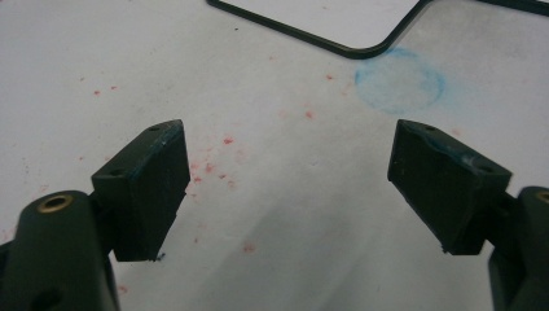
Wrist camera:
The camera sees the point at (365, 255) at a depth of 112 mm.
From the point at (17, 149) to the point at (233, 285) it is 169 mm.
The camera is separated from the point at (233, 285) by 115 mm.
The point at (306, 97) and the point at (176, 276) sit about 110 mm from each other.
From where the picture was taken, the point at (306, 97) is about 158 mm away.
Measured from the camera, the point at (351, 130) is 143 mm away.
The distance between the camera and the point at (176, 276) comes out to 120 mm.
